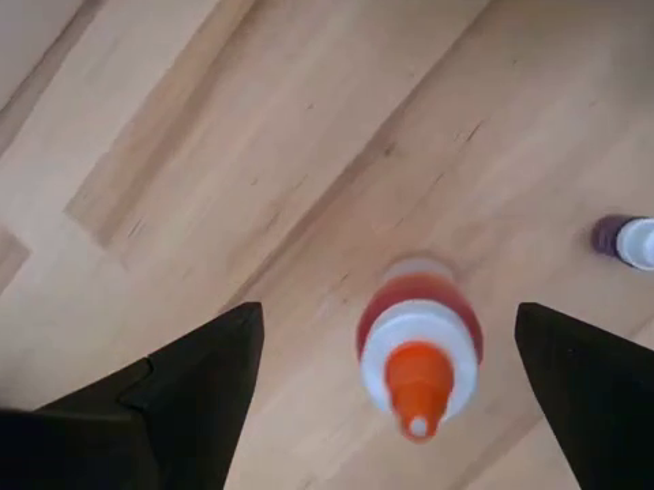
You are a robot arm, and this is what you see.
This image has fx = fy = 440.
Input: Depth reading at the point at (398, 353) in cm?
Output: 10.1 centimeters, roughly.
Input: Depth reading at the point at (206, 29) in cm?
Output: 20.3 centimeters, roughly.
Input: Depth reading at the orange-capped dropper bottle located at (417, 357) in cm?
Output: 9.7 centimeters, roughly.
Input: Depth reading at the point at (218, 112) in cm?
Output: 20.5 centimeters, roughly.
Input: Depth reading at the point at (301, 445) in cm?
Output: 21.3 centimeters, roughly.
